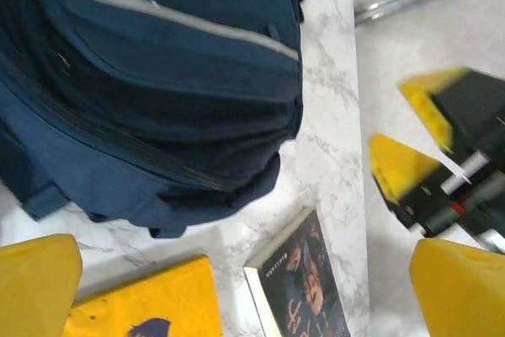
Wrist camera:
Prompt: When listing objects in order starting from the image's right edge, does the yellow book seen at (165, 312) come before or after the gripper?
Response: after

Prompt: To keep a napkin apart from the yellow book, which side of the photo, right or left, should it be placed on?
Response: right

